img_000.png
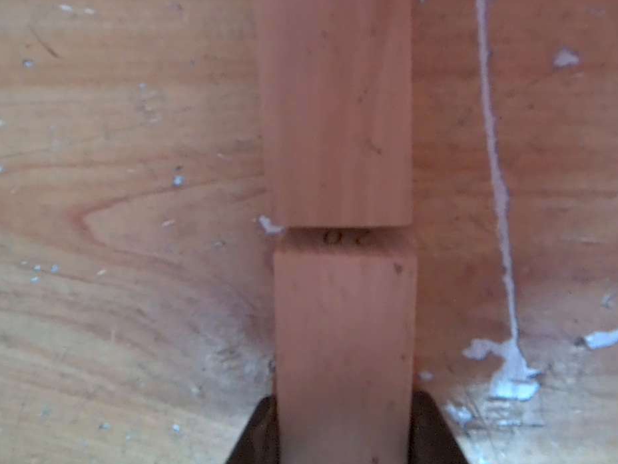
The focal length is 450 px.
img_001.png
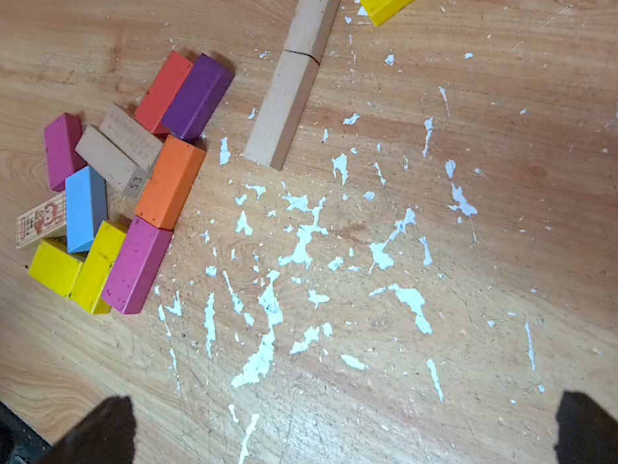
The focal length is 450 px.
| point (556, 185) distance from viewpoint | 226mm. |
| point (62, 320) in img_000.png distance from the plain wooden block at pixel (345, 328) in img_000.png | 67mm. |
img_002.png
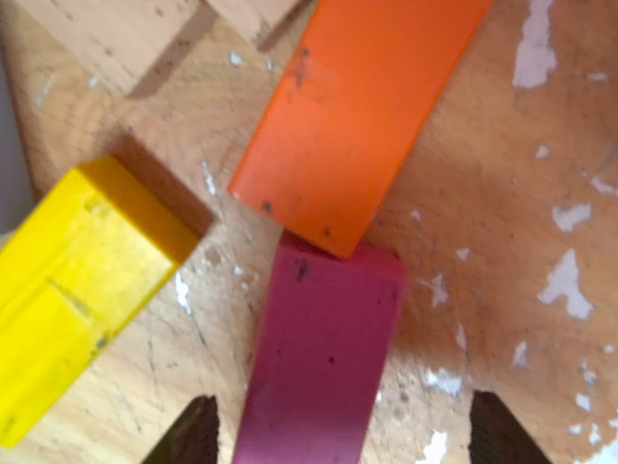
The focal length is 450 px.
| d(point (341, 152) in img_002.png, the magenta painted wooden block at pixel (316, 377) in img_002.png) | 44mm. |
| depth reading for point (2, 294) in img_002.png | 103mm. |
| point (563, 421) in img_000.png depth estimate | 97mm. |
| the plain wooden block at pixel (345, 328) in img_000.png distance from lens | 85mm. |
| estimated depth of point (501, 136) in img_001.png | 242mm. |
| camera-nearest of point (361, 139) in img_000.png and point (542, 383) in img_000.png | Point (361, 139) in img_000.png. |
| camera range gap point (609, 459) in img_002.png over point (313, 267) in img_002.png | 31mm. |
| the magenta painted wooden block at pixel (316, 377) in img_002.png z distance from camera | 99mm. |
